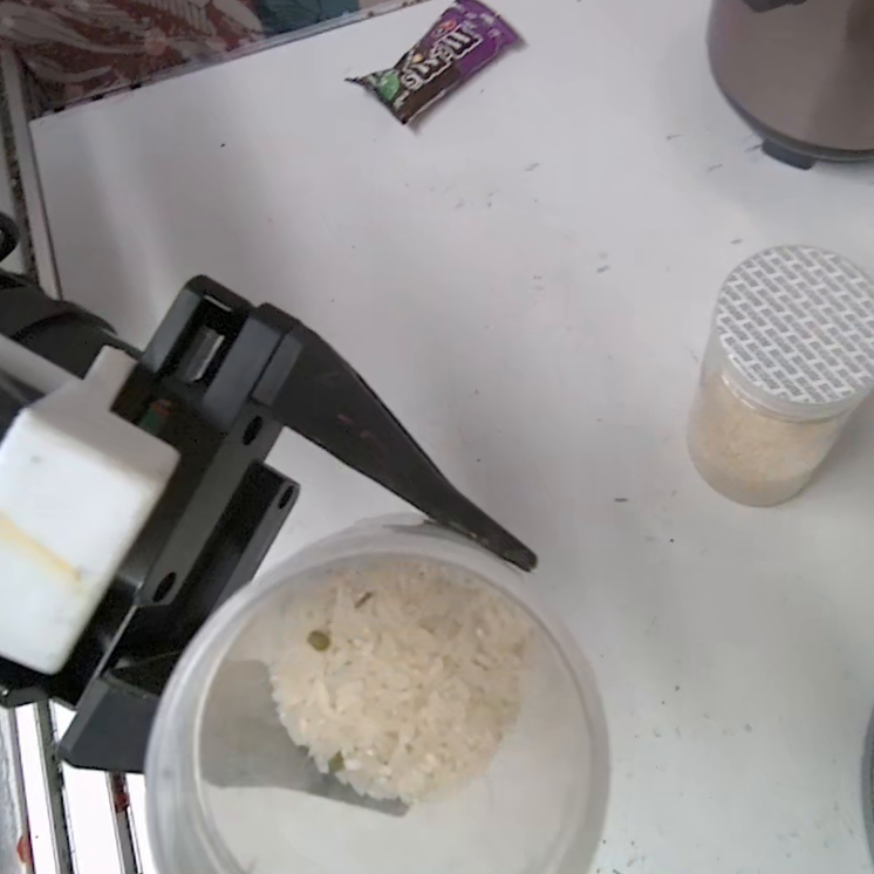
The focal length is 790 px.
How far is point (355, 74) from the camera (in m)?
0.606
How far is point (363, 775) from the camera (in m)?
0.185
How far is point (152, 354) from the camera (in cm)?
18.2
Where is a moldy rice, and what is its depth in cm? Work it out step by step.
Pixel: (397, 682)
Endpoints: (323, 574), (488, 769)
Apparent span = √((488 - 323)² + (769 - 574)²) = 255 px
Real span ≈ 5.8 cm
Distance = focal length · real span / apparent span = 790 · 5.8 / 255 = 18.0 cm
